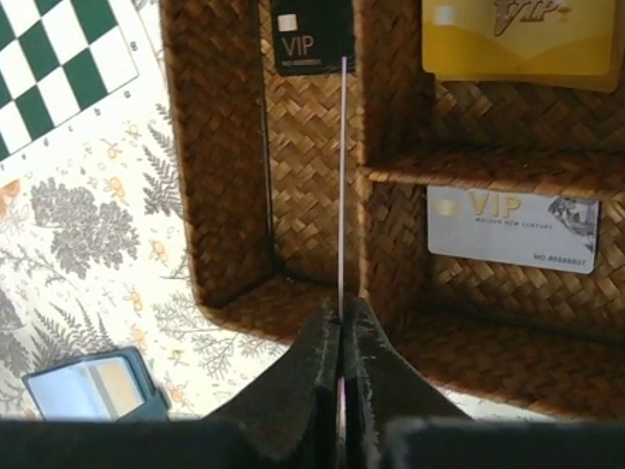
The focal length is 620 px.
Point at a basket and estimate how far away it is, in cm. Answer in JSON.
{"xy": [618, 342], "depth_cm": 30.5}
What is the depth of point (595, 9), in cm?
25.4
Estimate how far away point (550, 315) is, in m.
0.320
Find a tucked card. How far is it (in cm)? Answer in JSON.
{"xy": [519, 228], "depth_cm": 30.7}
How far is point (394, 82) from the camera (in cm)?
27.8
